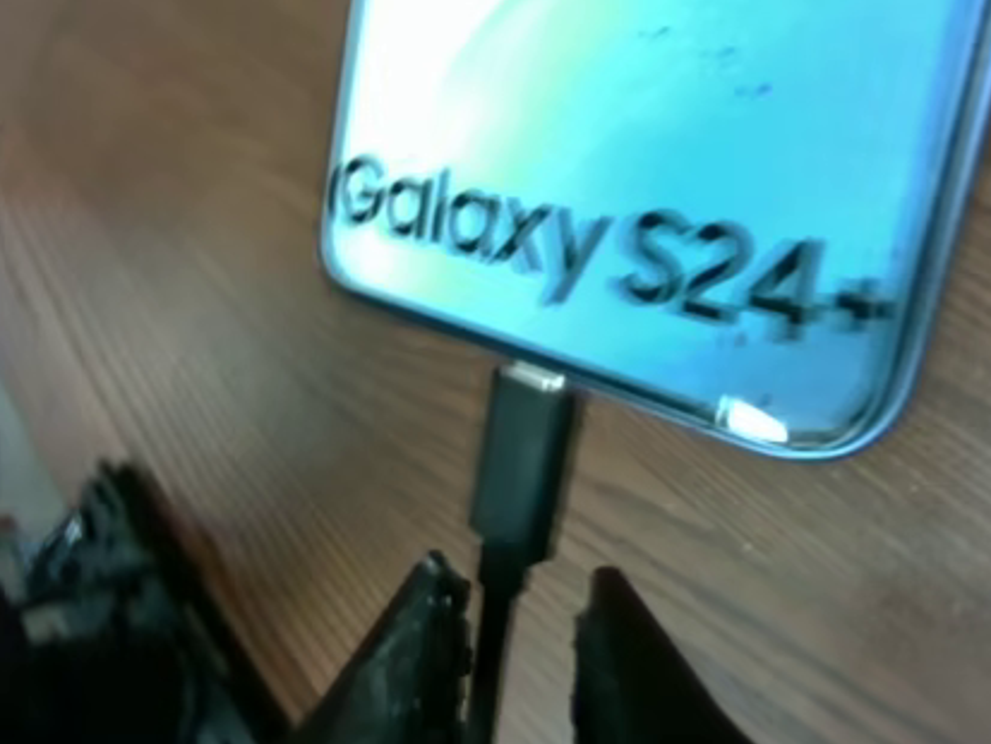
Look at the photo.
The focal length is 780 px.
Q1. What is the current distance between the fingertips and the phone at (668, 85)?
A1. 62 millimetres

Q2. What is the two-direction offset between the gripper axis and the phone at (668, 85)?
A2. right by 13 millimetres and up by 60 millimetres

